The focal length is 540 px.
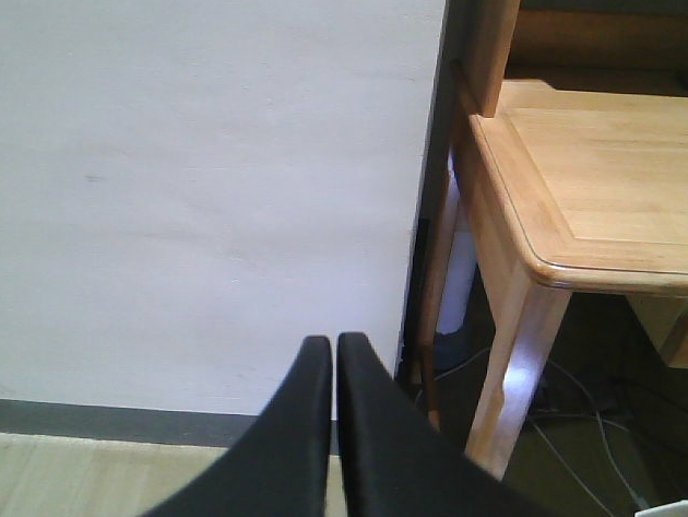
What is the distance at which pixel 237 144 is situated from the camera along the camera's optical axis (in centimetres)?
71.1

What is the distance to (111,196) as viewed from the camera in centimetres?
76.4

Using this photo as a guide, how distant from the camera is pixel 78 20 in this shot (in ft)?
2.017

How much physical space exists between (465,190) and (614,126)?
7.50 inches

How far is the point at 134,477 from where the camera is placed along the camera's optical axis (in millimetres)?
1038

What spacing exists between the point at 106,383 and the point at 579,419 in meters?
1.007

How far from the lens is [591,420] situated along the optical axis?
4.125 feet

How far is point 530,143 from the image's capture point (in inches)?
24.63

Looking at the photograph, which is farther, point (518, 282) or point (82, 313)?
point (82, 313)

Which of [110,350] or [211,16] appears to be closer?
[211,16]

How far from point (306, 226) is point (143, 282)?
0.286 meters

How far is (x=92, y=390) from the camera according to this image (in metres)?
1.027

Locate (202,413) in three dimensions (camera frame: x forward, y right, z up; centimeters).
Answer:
(105.5, -27.1, -29.7)

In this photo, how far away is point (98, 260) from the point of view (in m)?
0.837

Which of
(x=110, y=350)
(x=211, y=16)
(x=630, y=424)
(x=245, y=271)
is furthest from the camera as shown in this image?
(x=630, y=424)

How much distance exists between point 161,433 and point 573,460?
2.790 feet

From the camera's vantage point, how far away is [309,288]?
2.834 feet

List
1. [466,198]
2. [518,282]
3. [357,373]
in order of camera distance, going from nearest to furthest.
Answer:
[357,373] → [518,282] → [466,198]

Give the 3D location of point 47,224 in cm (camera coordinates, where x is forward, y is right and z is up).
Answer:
(79.7, -43.7, 5.0)

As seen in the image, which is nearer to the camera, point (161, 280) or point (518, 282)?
point (518, 282)

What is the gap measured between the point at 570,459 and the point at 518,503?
4.168ft

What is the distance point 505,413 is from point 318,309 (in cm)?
36.9

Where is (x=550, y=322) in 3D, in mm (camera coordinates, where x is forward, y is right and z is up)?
(510, 190, -59)
